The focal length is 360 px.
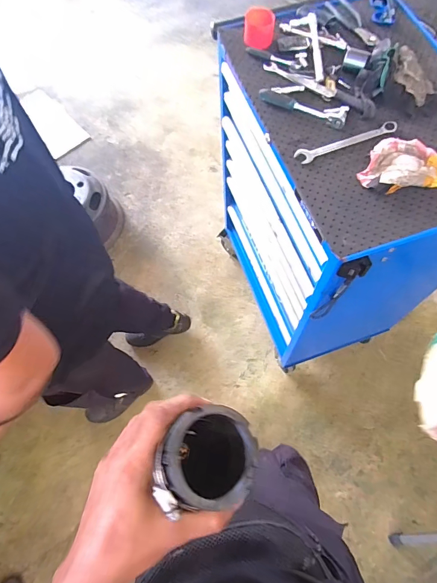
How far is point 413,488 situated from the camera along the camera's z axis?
127.2 cm

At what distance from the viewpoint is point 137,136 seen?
2.23 meters

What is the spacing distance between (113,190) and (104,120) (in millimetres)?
607

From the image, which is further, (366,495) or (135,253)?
(135,253)

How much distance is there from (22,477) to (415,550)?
1452mm

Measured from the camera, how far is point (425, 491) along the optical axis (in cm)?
124.3

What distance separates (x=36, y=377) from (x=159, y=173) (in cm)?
176.7

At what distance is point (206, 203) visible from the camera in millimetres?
1915

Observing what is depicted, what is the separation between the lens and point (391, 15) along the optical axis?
921 millimetres

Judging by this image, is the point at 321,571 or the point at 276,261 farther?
the point at 276,261

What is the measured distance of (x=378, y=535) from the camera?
125.7cm

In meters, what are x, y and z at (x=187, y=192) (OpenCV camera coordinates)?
(-0.162, -0.509, 1.960)

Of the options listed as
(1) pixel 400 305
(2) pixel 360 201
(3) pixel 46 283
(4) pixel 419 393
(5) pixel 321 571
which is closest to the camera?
(4) pixel 419 393

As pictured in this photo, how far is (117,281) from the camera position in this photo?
3.952 ft

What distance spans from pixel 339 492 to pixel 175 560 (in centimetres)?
112.4

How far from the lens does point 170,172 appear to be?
6.785 feet

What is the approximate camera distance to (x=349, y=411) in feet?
4.67

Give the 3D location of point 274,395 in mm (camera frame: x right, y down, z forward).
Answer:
(231, 427, 1454)

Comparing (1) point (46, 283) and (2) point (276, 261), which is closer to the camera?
(1) point (46, 283)

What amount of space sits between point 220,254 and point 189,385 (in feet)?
2.13

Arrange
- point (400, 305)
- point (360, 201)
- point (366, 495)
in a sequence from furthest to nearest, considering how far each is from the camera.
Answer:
point (366, 495) → point (400, 305) → point (360, 201)

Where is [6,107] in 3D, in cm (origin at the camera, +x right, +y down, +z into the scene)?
(-27.9, -23.9, 51.1)

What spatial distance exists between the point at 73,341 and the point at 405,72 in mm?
879
